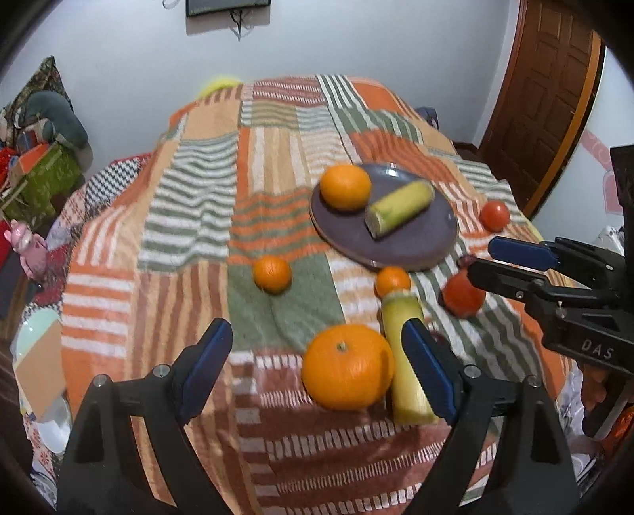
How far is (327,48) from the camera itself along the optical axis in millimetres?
961

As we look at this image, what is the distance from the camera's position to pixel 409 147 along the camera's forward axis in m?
0.464

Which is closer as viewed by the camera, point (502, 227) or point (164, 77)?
point (502, 227)

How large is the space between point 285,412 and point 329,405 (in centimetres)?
3.7

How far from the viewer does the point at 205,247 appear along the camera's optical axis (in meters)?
0.247

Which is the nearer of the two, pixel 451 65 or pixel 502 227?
pixel 502 227

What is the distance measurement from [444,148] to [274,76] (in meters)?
1.014

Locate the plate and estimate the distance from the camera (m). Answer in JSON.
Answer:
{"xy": [416, 249], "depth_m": 0.268}

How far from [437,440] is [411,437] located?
0.079 feet

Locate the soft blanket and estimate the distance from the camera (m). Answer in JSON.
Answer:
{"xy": [190, 222], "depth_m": 0.277}

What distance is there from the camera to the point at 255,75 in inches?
38.90

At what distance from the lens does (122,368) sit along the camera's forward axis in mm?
163

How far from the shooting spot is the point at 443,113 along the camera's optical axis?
1.492 metres

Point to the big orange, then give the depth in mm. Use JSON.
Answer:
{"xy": [348, 366], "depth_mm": 144}

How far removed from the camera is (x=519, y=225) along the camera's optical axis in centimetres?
33.1

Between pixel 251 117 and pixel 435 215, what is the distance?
386 mm

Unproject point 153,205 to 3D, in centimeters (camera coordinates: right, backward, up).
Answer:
(-21.1, -25.5, 6.3)

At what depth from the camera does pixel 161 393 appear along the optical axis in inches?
2.23

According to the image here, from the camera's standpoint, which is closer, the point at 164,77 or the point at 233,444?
the point at 233,444

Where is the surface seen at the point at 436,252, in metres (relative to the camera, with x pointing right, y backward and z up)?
(0.134, -0.257, 0.003)
